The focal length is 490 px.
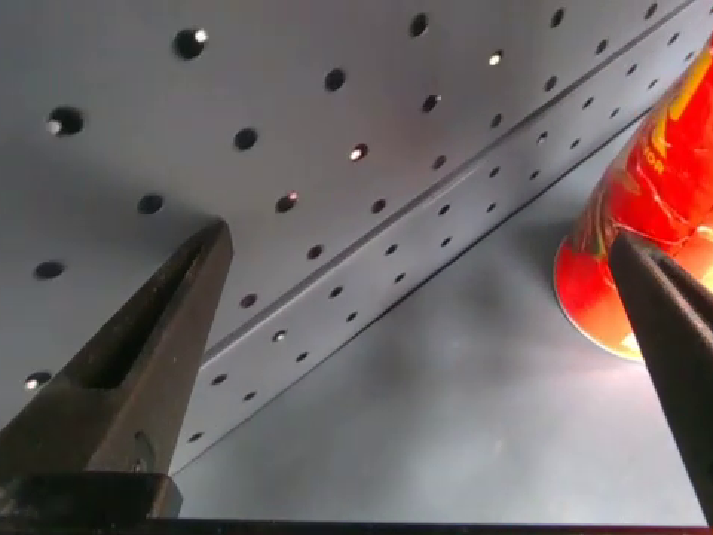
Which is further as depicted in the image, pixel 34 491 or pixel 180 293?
pixel 180 293

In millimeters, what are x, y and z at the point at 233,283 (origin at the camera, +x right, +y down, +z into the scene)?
(-35, 5, 142)

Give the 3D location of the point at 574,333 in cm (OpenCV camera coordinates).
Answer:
(8.9, 2.7, 19.4)

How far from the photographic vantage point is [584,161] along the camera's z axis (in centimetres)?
23.0

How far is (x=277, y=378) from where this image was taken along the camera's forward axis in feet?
0.63

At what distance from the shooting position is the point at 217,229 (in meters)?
0.12

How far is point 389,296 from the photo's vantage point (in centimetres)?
20.4

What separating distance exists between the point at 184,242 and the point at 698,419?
11.4 centimetres

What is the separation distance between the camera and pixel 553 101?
17.8 cm

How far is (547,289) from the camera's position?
8.01 inches

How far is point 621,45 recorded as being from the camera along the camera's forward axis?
0.590ft

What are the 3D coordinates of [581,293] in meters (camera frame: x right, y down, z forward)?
(0.087, 0.010, 0.182)

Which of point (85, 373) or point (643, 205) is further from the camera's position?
point (643, 205)

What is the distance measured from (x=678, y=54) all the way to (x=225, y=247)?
0.735 feet

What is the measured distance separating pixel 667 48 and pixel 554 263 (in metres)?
0.11

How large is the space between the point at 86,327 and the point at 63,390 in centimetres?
4.9

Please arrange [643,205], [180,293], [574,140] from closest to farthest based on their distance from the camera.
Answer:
[180,293]
[643,205]
[574,140]

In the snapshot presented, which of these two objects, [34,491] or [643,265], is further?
[643,265]

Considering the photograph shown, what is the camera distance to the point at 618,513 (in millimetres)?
161

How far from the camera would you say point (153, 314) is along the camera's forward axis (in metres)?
0.10

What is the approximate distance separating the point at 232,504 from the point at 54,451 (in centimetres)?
13.5

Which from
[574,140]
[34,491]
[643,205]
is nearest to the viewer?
[34,491]
